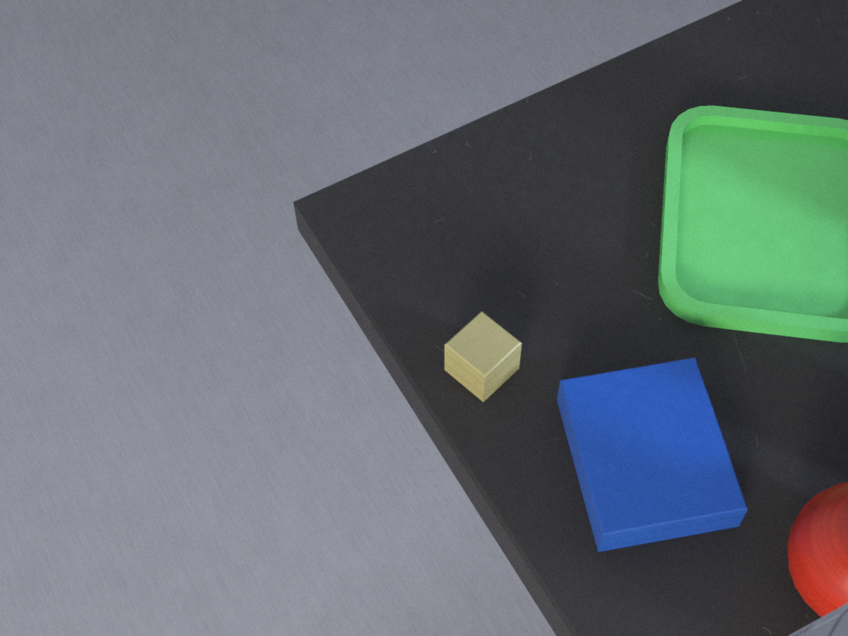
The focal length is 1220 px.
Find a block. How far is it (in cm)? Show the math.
Location: (482, 356)
Endpoints: (457, 379), (507, 332)
Size in the image = sqrt((507 - 457)^2 + (379 - 332)^2) = 69 px
Real size ≈ 3.5 cm
Distance = focal length * real size / size in the image = 1220 * 3.5 / 69 = 61.9 cm
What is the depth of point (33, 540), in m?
1.512
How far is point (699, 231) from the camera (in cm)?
65.3
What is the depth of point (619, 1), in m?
1.988
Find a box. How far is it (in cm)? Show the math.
Location: (649, 454)
Endpoints: (629, 369), (674, 537)
Size in the image = sqrt((674 - 629)^2 + (537 - 369)^2) = 174 px
Real size ≈ 8.2 cm
Distance = focal length * real size / size in the image = 1220 * 8.2 / 174 = 57.5 cm
